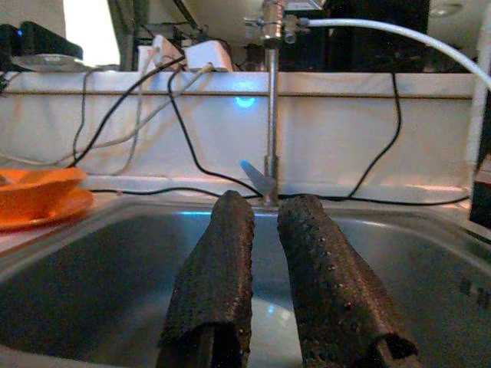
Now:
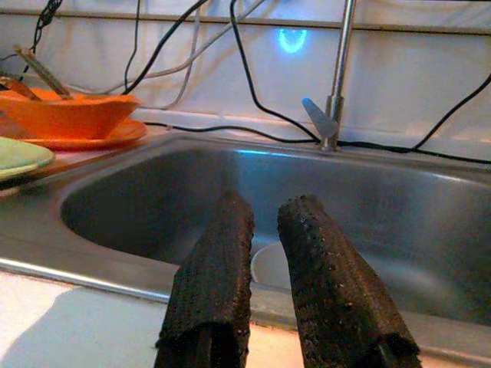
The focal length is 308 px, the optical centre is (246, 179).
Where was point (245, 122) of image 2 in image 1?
[193, 182]
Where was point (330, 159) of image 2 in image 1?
[270, 214]
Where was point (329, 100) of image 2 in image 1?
[266, 160]
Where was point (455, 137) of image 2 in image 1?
[381, 184]
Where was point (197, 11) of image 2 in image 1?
[140, 87]
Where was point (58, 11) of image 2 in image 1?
[6, 90]
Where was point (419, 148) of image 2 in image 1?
[352, 196]
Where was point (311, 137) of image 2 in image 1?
[254, 193]
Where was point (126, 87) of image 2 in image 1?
[75, 157]
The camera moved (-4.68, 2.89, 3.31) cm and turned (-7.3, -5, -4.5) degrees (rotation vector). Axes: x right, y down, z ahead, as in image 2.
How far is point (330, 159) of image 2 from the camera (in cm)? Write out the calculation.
In image 1: (270, 214)
Lens distortion: small
Without the rotation = (270, 214) rotated by (7.3, 5, 4.5) degrees = (296, 178)
Disparity in x = 296 - 330 = -34 px
Pixels from centre = 296 - 246 = 50 px
Depth = (focal length · move right - pixels from centre · move ahead) / disparity = (308 · (-4.68) - 50 · 3.31) / (-34) = (-1441.44 - 165.5) / (-34) = -1606.94 / (-34) = 47.3 cm
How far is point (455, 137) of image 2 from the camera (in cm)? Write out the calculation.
In image 1: (381, 184)
Lens distortion: small
Without the rotation = (381, 184) rotated by (7.3, 5, 4.5) degrees = (416, 156)
Disparity in x = 416 - 455 = -39 px
Pixels from centre = 416 - 246 = 170 px
Depth = (focal length · move right - pixels from centre · move ahead) / disparity = (308 · (-4.68) - 170 · 3.31) / (-39) = (-1441.44 - 562.7) / (-39) = -2004.14 / (-39) = 51.4 cm
